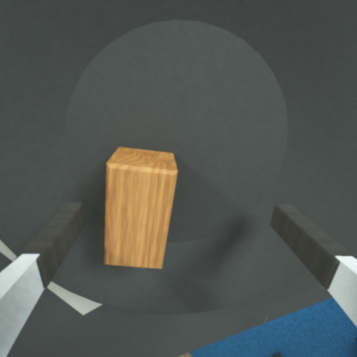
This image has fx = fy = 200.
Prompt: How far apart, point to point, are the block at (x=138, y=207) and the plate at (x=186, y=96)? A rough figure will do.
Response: 2 inches

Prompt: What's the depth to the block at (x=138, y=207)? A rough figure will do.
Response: 3 inches

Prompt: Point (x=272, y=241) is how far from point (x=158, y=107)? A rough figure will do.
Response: 4 inches

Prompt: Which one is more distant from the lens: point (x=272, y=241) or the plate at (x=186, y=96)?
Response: point (x=272, y=241)

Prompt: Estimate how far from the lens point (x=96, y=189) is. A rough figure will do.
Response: 4 inches

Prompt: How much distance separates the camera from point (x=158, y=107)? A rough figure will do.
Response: 4 inches

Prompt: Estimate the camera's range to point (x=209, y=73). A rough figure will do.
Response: 4 inches

